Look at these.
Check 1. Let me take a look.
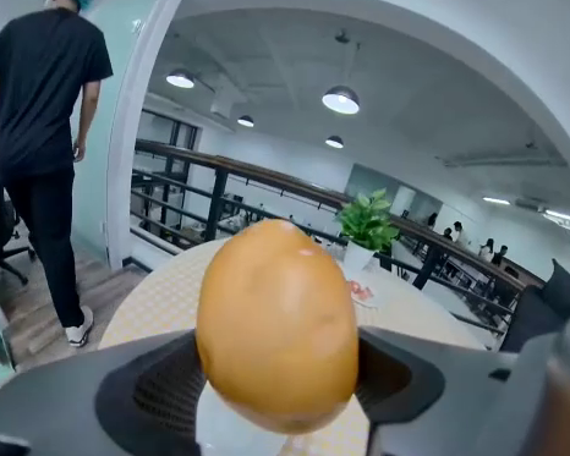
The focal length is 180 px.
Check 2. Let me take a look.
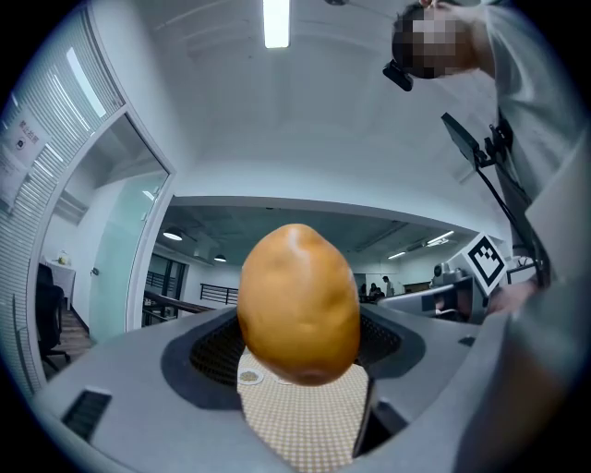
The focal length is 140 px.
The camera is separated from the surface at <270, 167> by 1.6 meters.
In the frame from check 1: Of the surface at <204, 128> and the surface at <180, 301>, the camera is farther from the surface at <204, 128>.
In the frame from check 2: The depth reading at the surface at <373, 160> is 1.8 meters.
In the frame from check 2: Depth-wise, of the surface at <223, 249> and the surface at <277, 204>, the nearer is the surface at <277, 204>.
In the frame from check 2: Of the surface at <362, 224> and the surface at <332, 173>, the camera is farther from the surface at <362, 224>.
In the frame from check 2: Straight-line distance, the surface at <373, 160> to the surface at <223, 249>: 7.1 meters.
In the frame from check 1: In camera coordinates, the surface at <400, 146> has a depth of 5.0 meters.
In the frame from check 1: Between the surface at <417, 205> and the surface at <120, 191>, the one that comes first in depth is the surface at <120, 191>.
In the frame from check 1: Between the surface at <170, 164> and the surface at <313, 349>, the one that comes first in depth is the surface at <313, 349>.
